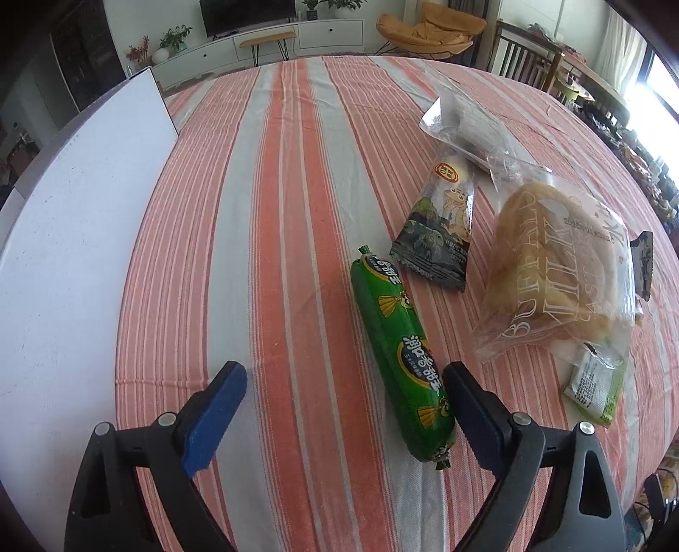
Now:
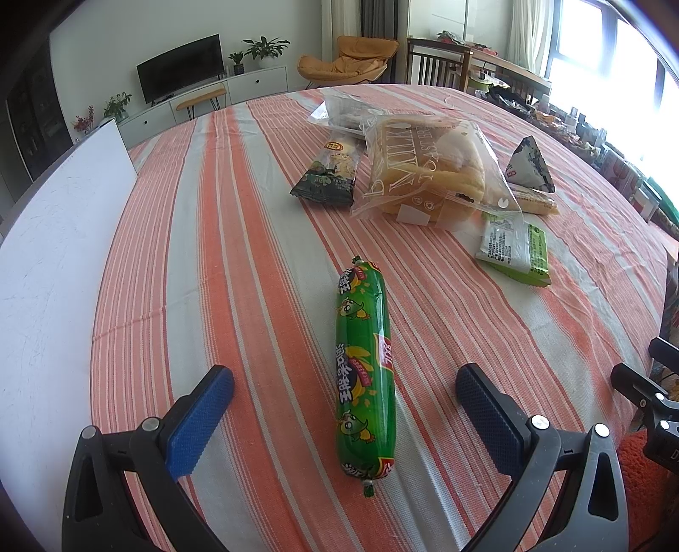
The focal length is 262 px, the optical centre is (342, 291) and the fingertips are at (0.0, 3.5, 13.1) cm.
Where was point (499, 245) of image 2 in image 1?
[588, 382]
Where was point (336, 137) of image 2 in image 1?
[446, 154]
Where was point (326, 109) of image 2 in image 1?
[441, 112]
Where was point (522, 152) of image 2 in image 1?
[637, 248]
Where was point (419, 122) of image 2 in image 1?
[577, 211]
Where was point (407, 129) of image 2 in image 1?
[565, 222]
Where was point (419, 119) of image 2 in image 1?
[574, 201]
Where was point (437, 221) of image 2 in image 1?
[548, 346]
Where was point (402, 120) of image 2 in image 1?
[557, 194]
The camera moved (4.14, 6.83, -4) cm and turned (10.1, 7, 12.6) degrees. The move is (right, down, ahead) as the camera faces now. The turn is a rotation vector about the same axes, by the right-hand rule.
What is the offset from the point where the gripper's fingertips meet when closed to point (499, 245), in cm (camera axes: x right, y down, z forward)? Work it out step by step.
Same point in image 1: (588, 382)
Lens distortion: too large to triangulate
Depth by eye ≈ 14.3 cm
Right of the camera ≈ 10.0 cm
Down from the camera ≈ -2.9 cm
Offset = (right, down, depth) - fingertips = (10.0, -2.9, 14.3) - (0.0, 3.5, 13.1) = (10.0, -6.4, 1.2) cm
Between the fingers? no
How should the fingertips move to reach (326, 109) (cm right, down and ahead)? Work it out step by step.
Same point in image 1: (441, 112)
Lens distortion: significant, but it mostly cancels in the depth
Corrected for the turn = (441, 112) rotated by (-10.1, -7, -12.6) degrees = (367, 165)
Disparity in y = 165 - 109 = 56 px
Pixels from centre = 165 - 291 = -126 px
Depth = (focal length × move down - pixels from centre × move ahead) / disparity = (262 × 6.83 - (-126) × (-4)) / 56 = (1789.46 - 504) / 56 = 1285.46 / 56 = 23.0 cm
Right of the camera ≈ -1.7 cm
Down from the camera ≈ -19.5 cm
Offset = (right, down, depth) - fingertips = (-1.7, -19.5, 23.0) - (0.0, 3.5, 13.1) = (-1.7, -23.0, 9.9) cm
Between the fingers? no
